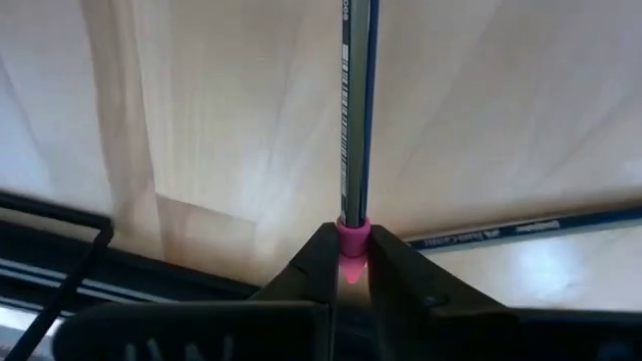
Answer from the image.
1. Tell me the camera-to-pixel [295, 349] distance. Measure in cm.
3.5cm or so.
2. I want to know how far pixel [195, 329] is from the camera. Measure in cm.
Maybe 3.4cm.
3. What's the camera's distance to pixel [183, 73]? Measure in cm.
The camera is 10.6cm from pixel [183, 73].
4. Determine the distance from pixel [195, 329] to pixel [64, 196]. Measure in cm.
Estimated: 16.6cm.
